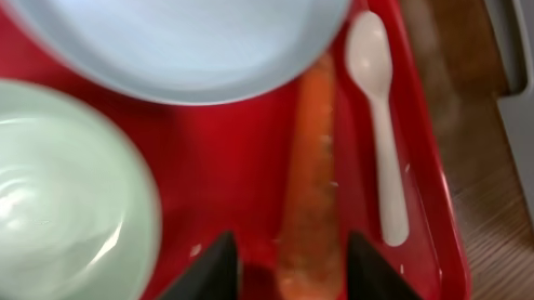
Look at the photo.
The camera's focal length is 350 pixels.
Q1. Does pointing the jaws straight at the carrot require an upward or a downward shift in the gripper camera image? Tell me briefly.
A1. I'd say down.

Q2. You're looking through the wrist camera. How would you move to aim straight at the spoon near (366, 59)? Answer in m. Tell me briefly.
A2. Jog 0.048 meters right and 0.008 meters up.

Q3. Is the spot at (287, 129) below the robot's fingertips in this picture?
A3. No.

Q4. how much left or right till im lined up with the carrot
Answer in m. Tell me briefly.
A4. That's 0.009 meters right.

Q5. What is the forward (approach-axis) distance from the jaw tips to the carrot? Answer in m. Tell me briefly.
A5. 0.071 meters forward.

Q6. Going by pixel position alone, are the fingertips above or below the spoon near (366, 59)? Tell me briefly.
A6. In the image, the fingertips are below the spoon near (366, 59).

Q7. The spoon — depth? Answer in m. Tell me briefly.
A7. Roughly 0.233 meters.

